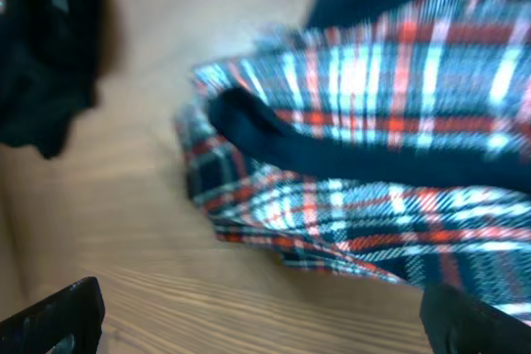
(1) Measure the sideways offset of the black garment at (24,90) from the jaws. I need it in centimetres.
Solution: 29.6 centimetres left
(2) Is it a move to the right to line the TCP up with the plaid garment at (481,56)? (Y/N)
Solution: Y
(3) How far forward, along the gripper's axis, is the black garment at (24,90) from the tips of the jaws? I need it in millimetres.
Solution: about 324 millimetres
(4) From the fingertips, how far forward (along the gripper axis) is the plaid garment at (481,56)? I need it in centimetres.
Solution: about 6.0 centimetres
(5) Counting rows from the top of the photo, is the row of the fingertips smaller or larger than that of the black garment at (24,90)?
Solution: larger
